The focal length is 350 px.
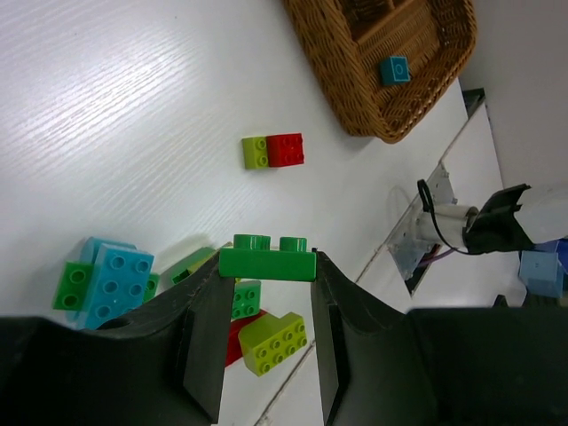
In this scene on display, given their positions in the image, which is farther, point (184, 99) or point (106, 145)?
point (184, 99)

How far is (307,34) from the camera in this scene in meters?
0.371

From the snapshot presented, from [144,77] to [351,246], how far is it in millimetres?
322

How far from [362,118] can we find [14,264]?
1.160 feet

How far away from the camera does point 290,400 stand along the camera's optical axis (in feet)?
1.390

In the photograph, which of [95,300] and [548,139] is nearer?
[95,300]

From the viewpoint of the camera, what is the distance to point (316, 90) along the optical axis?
16.08 inches

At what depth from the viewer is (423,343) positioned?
0.116 ft

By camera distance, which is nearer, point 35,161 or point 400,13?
point 35,161

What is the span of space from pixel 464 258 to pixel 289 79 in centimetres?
53.3

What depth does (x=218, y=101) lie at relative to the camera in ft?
1.082

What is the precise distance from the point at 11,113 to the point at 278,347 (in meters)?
0.280

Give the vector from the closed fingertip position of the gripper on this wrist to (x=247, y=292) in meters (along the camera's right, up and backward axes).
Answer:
(-0.033, -0.061, -0.199)

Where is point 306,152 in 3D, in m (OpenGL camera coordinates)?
(0.023, 0.071, -0.407)

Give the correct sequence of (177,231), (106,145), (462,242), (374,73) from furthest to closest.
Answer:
(462,242), (374,73), (177,231), (106,145)

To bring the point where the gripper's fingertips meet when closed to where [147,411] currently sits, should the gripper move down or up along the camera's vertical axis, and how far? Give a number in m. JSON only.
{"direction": "down", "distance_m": 0.017}

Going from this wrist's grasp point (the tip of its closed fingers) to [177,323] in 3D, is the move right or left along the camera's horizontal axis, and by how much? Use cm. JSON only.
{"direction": "left", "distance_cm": 1.7}

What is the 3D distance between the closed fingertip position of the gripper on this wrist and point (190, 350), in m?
0.073

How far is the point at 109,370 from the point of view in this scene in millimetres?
50

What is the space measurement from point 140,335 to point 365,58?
1.520 ft

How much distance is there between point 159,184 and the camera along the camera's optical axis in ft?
0.989

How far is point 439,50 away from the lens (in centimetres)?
54.8

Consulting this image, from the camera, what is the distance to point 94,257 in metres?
0.240

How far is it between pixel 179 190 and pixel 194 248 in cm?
5.6

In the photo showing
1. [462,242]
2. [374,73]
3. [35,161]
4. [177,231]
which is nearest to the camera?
[35,161]

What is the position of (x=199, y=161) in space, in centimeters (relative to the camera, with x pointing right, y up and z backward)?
(-8.2, 4.8, -32.3)

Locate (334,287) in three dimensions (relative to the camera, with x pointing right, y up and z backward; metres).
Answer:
(0.013, -0.021, -0.098)
